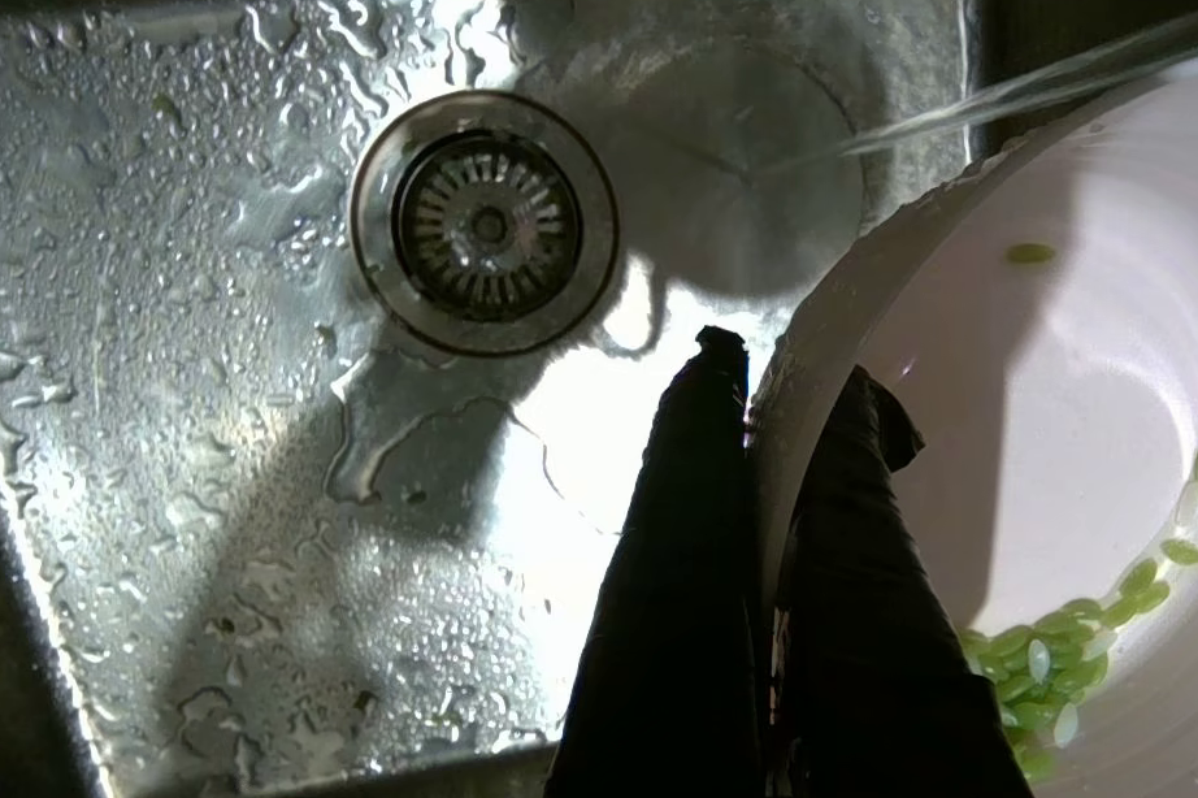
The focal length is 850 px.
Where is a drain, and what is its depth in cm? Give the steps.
Position in the image: (482, 195)
Edge pixels: (352, 224), (616, 224)
Size in pixels = 616 - 352 = 264 px
Real size ≈ 11.7 cm
Depth = focal length × real size / size in pixels = 850 × 11.7 / 264 = 37.7 cm
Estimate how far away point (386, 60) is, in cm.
35.5
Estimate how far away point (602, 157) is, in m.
0.38
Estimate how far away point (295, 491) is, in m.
0.40
